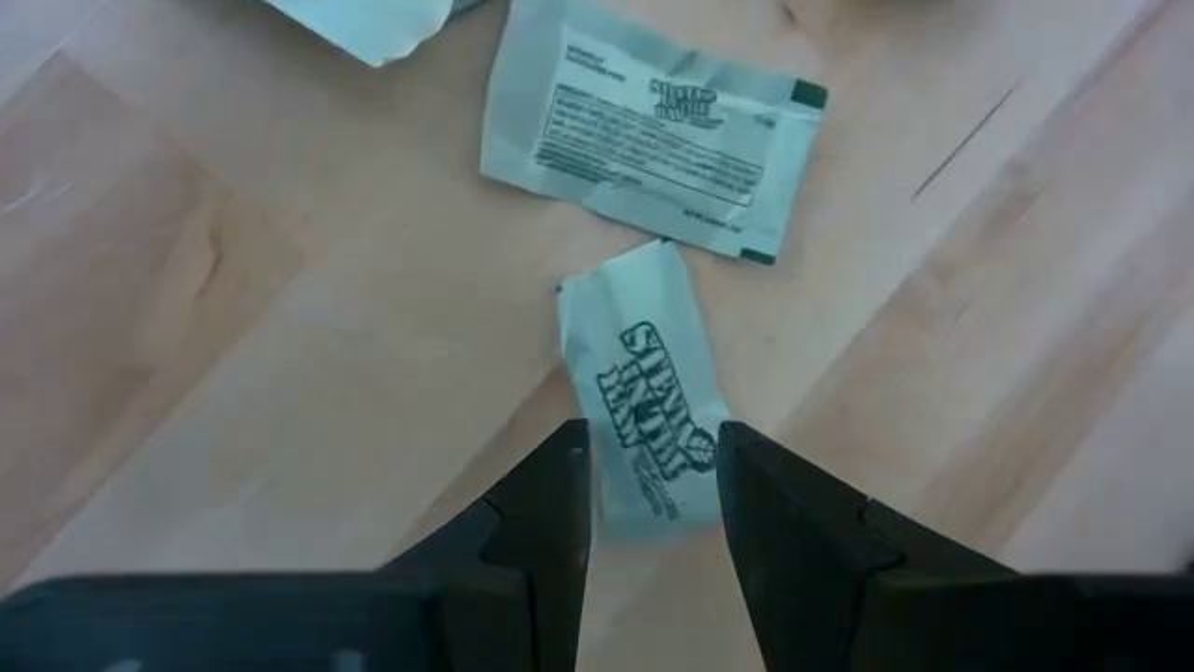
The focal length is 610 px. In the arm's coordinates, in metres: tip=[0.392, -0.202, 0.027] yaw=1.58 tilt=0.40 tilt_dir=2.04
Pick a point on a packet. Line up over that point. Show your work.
Packet: at (640, 129)
Spot straight below the gripper: (637, 431)
Offset right in the picture ≈ 0.002 m
Offset up in the picture ≈ 0.056 m
Picture right, in the arm's axes = (cos(yaw), sin(yaw)) = (cos(1.58), sin(1.58)) = (-0.009, 1.000)
Picture up, in the arm's axes = (-sin(yaw), cos(yaw)) = (-1.000, -0.009)
Move = offset right × picture right + offset up × picture up = 0.002 × (-0.009, 1.000) + 0.056 × (-1.000, -0.009) = (-0.056, 0.001) m
Target = tip + move = (0.392, -0.202) + (-0.056, 0.001) = (0.336, -0.201) m
Length of the move = √((-0.056)² + 0.001²) = 0.056 m
Already lined up (within 0.02 m)? 0.056 ≥ 0.02, so no
